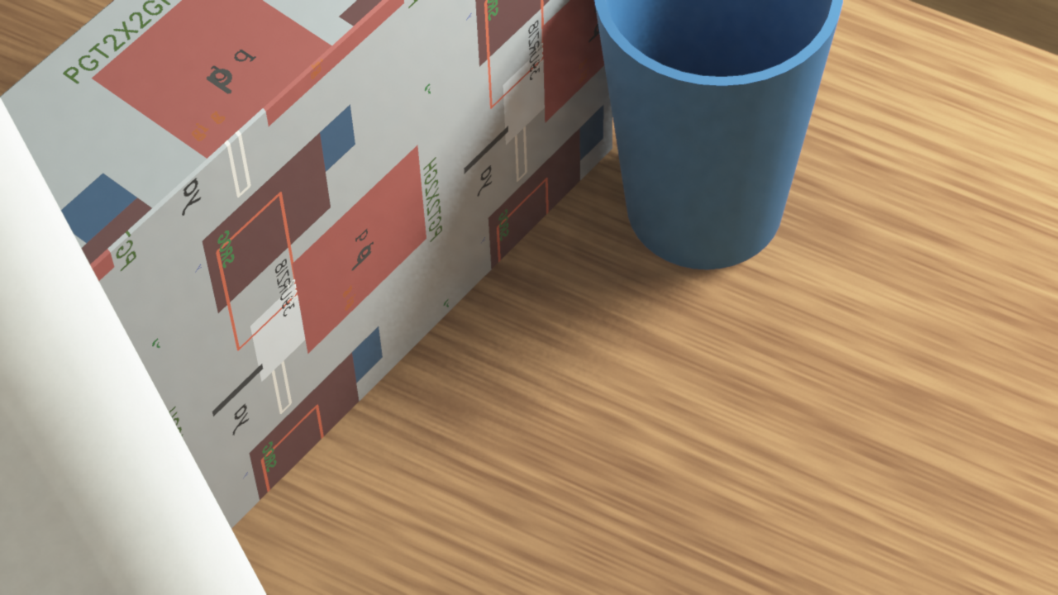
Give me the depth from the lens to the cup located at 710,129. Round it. about 0.72 m
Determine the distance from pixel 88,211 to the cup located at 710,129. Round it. about 0.19 m
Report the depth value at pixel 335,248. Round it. about 0.70 m
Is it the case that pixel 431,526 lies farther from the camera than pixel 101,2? no
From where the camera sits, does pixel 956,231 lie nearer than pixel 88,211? no
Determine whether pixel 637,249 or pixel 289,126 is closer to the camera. pixel 289,126
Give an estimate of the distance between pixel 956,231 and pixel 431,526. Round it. about 0.19 m
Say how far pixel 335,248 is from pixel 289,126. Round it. about 0.06 m
